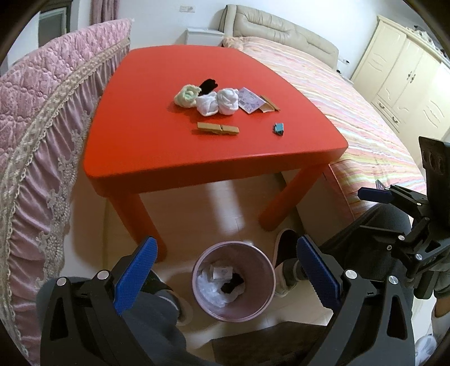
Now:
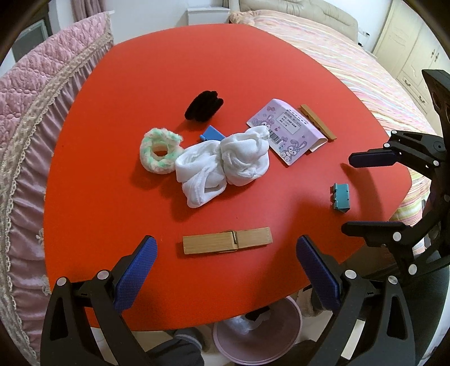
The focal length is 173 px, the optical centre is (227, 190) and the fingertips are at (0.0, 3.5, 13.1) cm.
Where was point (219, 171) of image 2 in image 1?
[216, 102]
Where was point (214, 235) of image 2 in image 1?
[211, 124]
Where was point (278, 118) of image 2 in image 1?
[245, 95]
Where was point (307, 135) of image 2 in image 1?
[259, 101]
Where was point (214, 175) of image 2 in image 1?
[213, 103]
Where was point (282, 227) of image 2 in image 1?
[243, 133]
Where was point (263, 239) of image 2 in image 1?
[234, 130]
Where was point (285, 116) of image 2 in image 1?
[249, 94]
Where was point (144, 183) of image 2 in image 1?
[175, 111]
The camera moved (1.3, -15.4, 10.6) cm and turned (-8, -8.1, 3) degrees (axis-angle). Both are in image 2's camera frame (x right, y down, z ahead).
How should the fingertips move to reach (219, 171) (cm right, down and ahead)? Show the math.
In image 1: (216, 102)
Lens distortion: too large to triangulate
Depth by eye ≈ 11.2 cm
Right of the camera = (x - centre x) * depth / focal length = (219 - 227) * 11.2 / 173 = -0.5 cm
Down from the camera = (y - centre y) * depth / focal length = (171 - 190) * 11.2 / 173 = -1.2 cm
Offset = (right, down, depth) - fingertips = (-0.5, -1.2, 11.2) - (0.0, 3.5, 13.1) = (-0.5, -4.7, -1.9) cm
Would the fingertips close on that exact spot? no
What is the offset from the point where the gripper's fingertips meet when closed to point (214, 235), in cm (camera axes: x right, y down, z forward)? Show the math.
In image 1: (211, 124)
Lens distortion: small
With the camera's turn undone = (211, 124) rotated by (8, 8.1, -3) degrees = (231, 95)
Shift in y = 95 - 235 = -140 px
Pixels from centre = 95 - 190 = -95 px
Depth = (focal length * move down - pixels from centre * move ahead) / shift = (173 * (-15.4) - (-95) * 10.6) / (-140) = (-2664.2 - (-1007)) / (-140) = -1657.2 / (-140) = 11.8 cm
Right of the camera = (x - centre x) * depth / focal length = (214 - 227) * 11.8 / 173 = -0.9 cm
Down from the camera = (y - centre y) * depth / focal length = (235 - 190) * 11.8 / 173 = 3.1 cm
Offset = (right, down, depth) - fingertips = (-0.9, 3.1, 11.8) - (0.0, 3.5, 13.1) = (-0.9, -0.4, -1.3) cm
Would the fingertips close on that exact spot? yes
